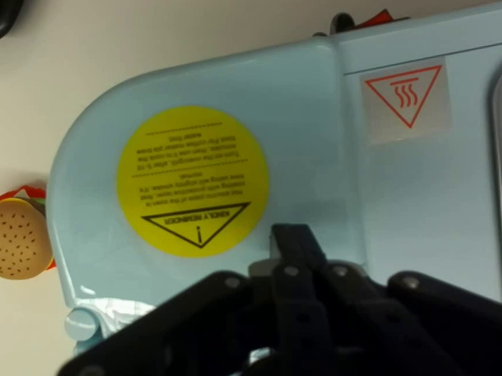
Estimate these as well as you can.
Question: The toy hamburger would end up on which side, left or right, if the picture were turned through 360°?
Answer: left

Question: To move the toy hamburger toward the middle of the image, do I slide it left or right?
Answer: right

